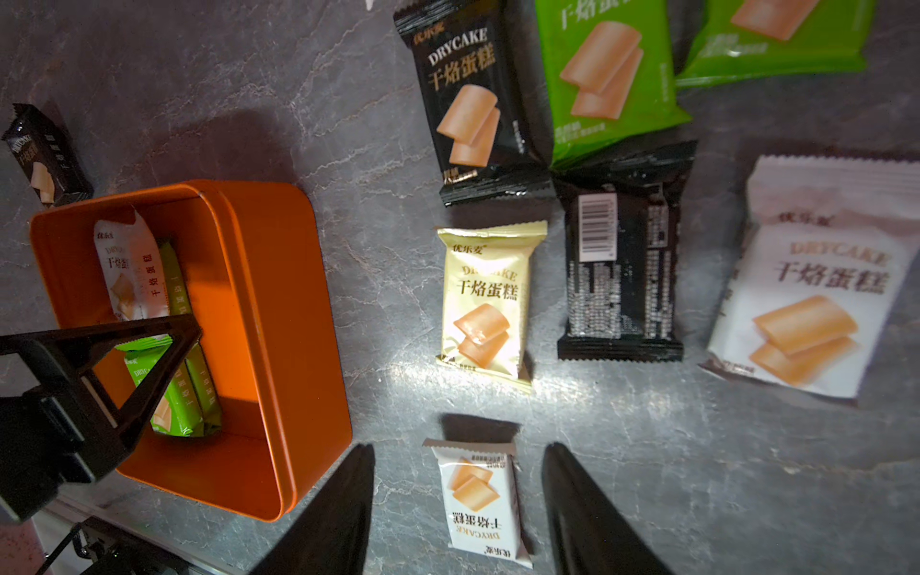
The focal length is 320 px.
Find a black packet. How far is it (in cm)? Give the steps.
Pixel: (618, 196)
Edges: (619, 359), (625, 156)
Size in the image = √((625 − 619)² + (359 − 156)²) = 203 px
Actual size ≈ 8.4 cm
Distance from the camera = focal length × actual size / size in the image = 320 × 8.4 / 203 = 13.2 cm
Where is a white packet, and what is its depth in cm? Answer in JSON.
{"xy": [477, 465], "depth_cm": 18.6}
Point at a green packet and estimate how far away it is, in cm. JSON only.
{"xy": [605, 40], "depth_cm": 12.3}
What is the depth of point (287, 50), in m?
0.186
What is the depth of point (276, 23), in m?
0.185
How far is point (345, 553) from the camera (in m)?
0.072
